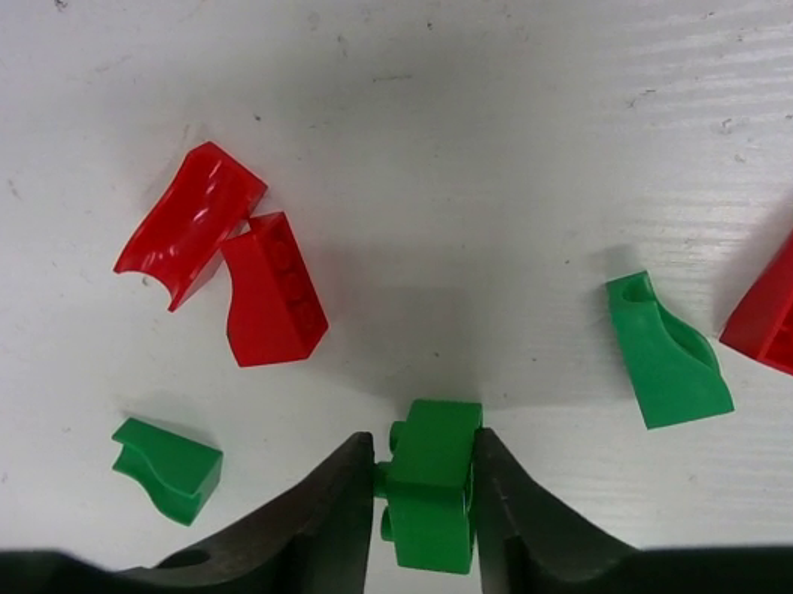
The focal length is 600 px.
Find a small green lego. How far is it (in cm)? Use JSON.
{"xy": [423, 484], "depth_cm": 13.7}
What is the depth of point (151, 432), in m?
0.184
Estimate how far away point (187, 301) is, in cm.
15.6
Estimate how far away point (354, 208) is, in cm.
13.4
